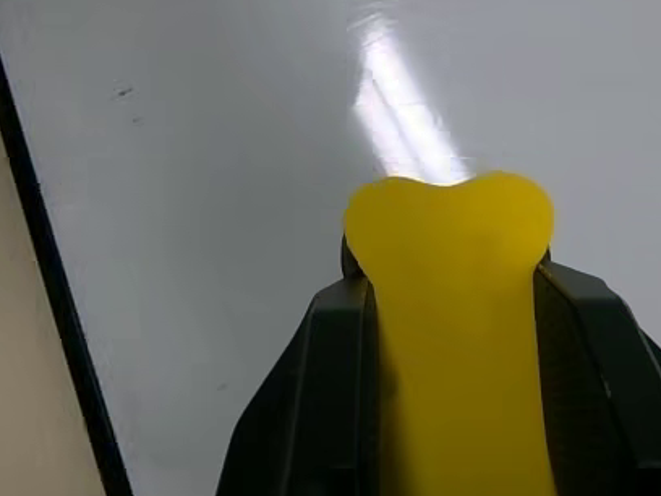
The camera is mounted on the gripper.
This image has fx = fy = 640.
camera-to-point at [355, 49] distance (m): 0.16
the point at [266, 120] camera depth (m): 0.16
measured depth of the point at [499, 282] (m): 0.09
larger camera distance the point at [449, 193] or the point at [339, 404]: point at [449, 193]
